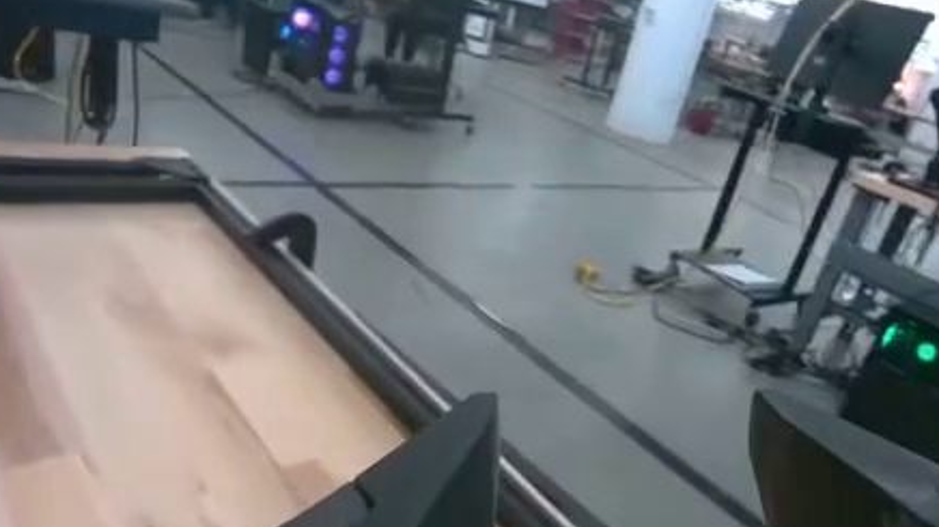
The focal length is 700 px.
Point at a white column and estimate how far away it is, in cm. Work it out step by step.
Pixel: (677, 1)
Opposite edges: (642, 7), (708, 27)
Size in pixels = √((708 - 642)² + (27 - 7)²) = 69 px
Actual size ≈ 52.2 cm
Depth = focal length · actual size / size in pixels = 700 · 52.2 / 69 = 529.6 cm
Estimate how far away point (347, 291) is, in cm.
271.3
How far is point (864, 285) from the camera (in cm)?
298.5
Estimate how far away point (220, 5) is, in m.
4.904
